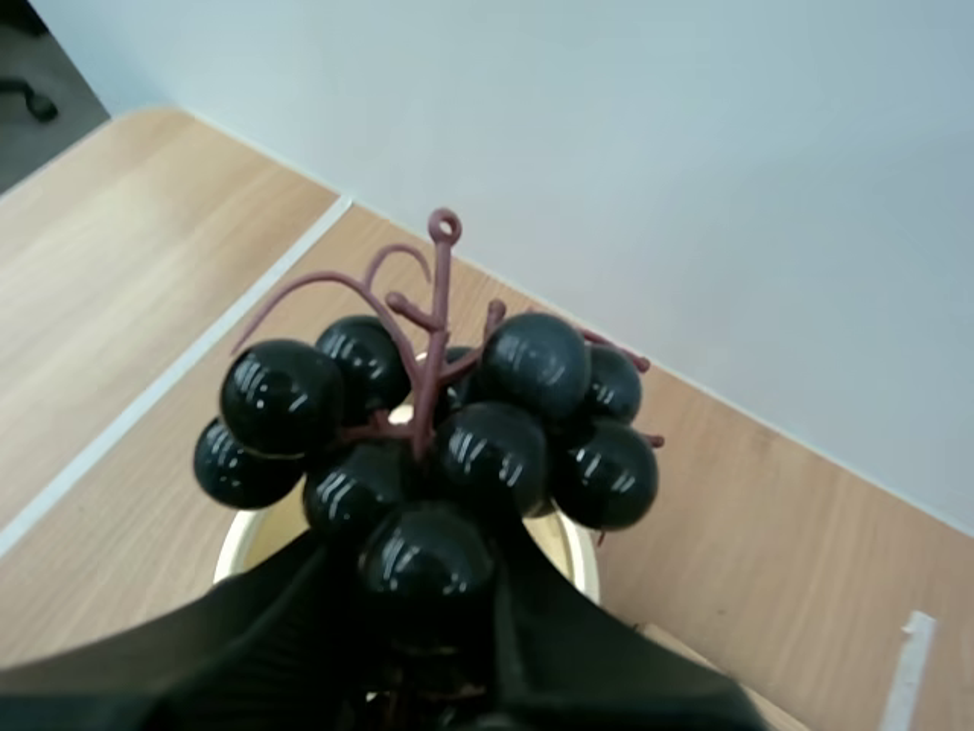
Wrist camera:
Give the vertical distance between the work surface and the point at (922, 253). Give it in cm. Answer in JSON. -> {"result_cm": 16.0}
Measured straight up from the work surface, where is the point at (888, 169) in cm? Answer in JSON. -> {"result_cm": 18.8}
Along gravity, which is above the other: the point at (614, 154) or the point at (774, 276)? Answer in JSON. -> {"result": "point at (614, 154)"}
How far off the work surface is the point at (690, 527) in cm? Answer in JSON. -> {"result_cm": 0.0}
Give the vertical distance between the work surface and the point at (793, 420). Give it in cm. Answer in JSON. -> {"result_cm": 1.6}
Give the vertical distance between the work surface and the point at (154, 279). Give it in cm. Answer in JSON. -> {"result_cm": 0.0}
